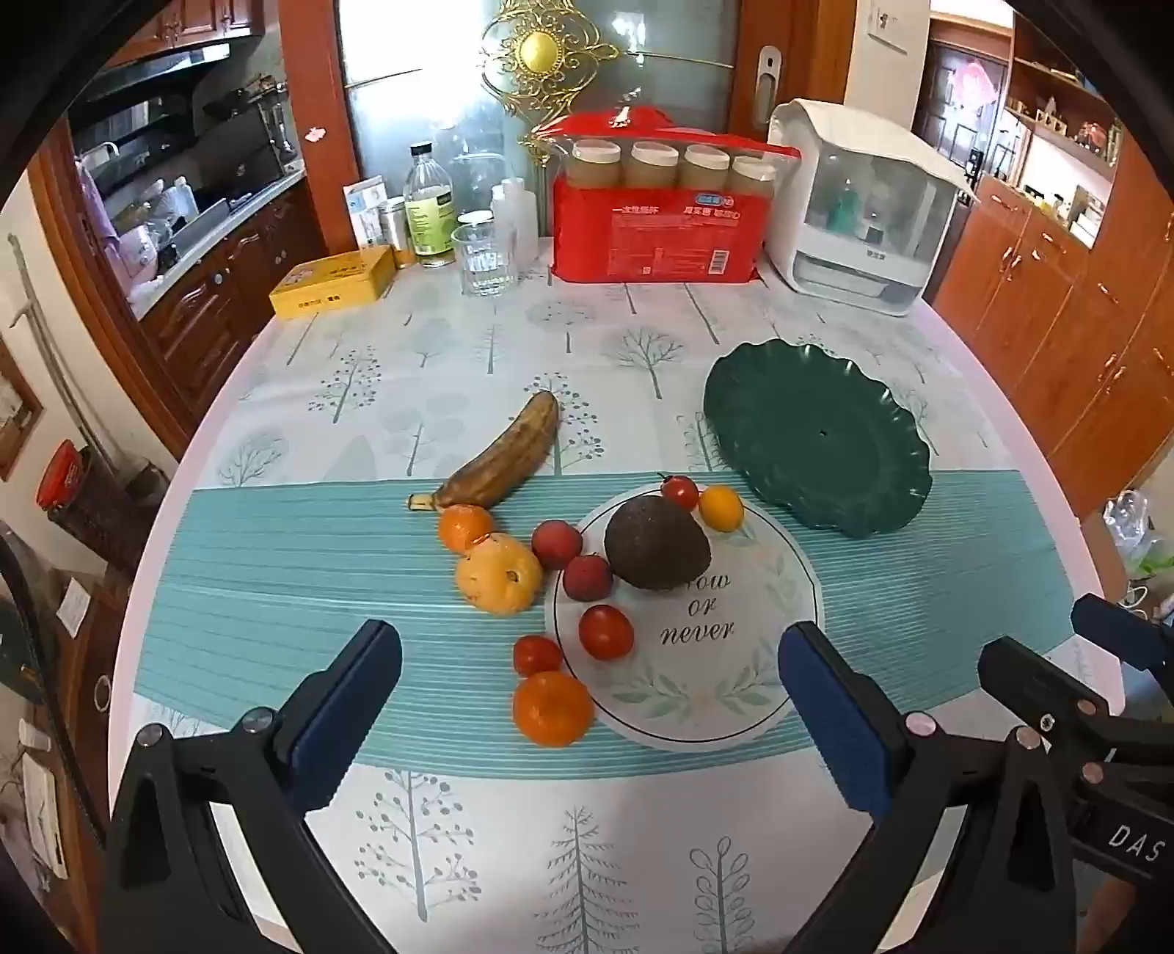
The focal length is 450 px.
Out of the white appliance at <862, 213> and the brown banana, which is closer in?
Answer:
The brown banana.
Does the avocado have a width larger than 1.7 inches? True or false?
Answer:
True.
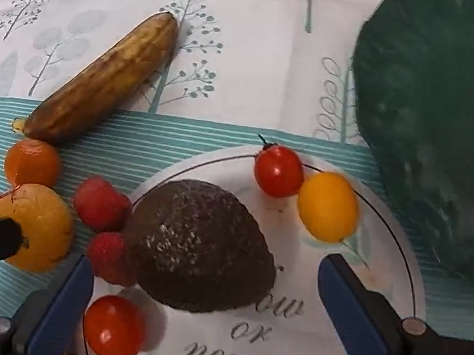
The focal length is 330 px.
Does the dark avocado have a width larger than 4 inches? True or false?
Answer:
False.
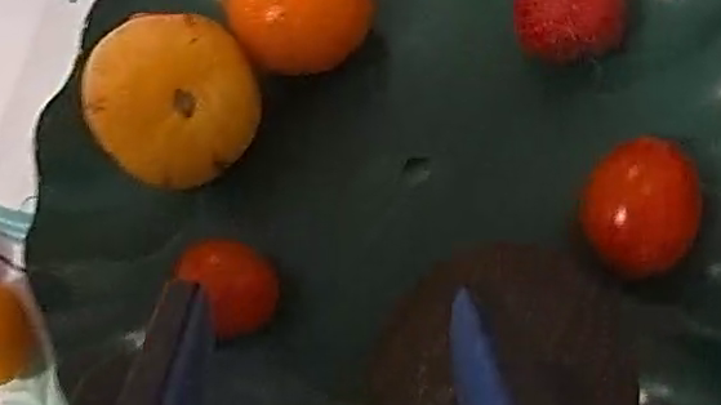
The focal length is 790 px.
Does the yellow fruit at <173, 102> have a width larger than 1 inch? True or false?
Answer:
True.
